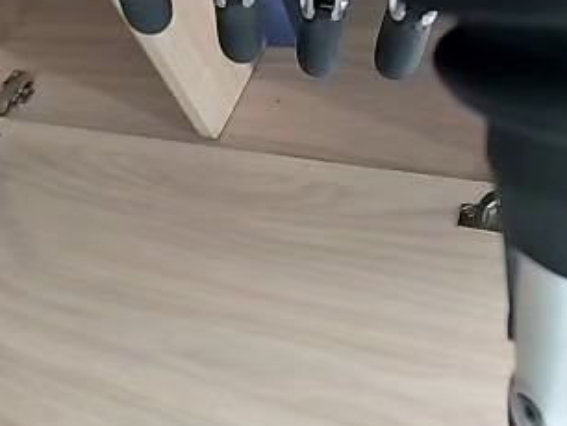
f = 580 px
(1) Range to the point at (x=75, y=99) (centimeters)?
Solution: The camera is 61.6 centimeters from the point at (x=75, y=99).
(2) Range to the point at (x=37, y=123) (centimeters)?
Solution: The camera is 61.9 centimeters from the point at (x=37, y=123).
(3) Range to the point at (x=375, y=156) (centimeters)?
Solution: The camera is 47.8 centimeters from the point at (x=375, y=156).
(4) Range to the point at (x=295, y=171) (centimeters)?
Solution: The camera is 49.5 centimeters from the point at (x=295, y=171).
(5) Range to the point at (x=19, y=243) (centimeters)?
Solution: The camera is 56.2 centimeters from the point at (x=19, y=243).
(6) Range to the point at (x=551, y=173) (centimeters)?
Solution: The camera is 6.7 centimeters from the point at (x=551, y=173).
